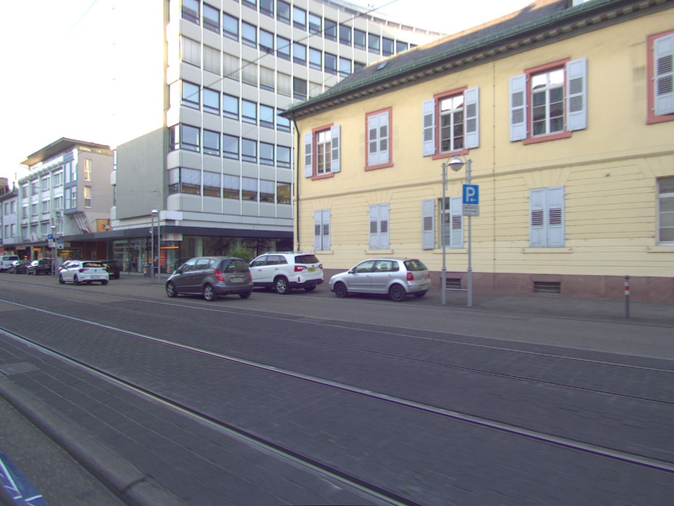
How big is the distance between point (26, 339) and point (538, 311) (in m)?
11.5

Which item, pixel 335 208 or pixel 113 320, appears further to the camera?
pixel 335 208

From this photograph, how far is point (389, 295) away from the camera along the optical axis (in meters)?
14.2

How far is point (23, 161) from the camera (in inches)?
2227

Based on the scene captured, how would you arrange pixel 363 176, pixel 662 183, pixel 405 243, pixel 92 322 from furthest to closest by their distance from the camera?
pixel 363 176, pixel 405 243, pixel 662 183, pixel 92 322

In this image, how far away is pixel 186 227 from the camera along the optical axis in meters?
31.6

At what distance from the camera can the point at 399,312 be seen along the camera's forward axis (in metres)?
11.7

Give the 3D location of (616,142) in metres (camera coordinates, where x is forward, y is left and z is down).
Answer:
(13.27, -8.77, -3.36)

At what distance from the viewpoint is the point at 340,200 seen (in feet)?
67.5

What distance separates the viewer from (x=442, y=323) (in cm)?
981

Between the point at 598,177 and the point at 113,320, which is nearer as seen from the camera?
the point at 113,320

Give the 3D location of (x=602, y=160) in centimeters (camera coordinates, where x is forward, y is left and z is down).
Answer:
(1348, -846, -288)

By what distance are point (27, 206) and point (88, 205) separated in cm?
1777

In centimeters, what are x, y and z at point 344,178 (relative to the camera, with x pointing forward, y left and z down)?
(2039, -37, -353)

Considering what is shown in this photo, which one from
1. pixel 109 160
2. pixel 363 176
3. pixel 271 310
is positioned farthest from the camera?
pixel 109 160

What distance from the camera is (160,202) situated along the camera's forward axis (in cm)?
3216

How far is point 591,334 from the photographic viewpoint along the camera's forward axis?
26.9ft

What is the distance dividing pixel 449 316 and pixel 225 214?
26278mm

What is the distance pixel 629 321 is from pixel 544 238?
541cm

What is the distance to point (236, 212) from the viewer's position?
3453 cm

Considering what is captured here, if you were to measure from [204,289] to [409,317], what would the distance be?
7966 millimetres

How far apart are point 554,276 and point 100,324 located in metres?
13.6

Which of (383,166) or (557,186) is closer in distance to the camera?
(557,186)
